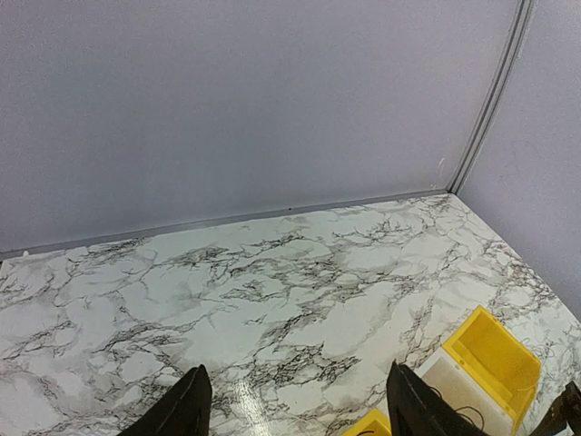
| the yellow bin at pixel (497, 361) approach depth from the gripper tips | 19 cm. |
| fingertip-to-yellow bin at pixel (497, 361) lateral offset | 31 cm right. |
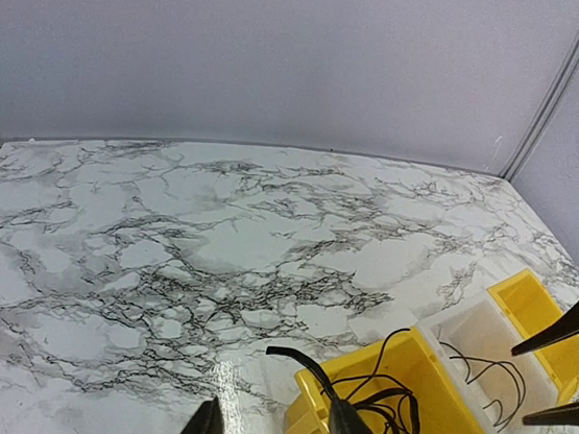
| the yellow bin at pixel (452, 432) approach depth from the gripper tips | 8 cm. |
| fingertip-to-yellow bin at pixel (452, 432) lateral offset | 15 cm right. |
